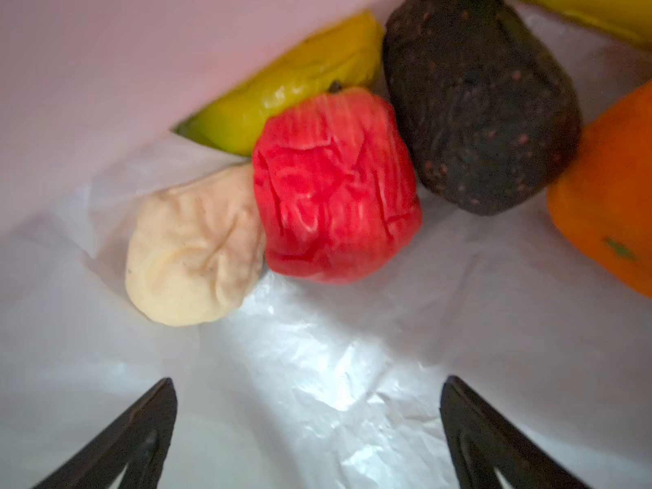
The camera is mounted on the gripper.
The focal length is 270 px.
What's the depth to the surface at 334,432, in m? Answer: Approximately 0.157 meters.
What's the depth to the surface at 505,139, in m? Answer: Approximately 0.089 meters.
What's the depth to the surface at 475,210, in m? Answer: Approximately 0.108 meters.
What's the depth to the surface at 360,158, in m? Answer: Approximately 0.093 meters.
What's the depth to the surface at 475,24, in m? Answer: Approximately 0.095 meters.
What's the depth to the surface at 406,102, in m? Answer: Approximately 0.105 meters.
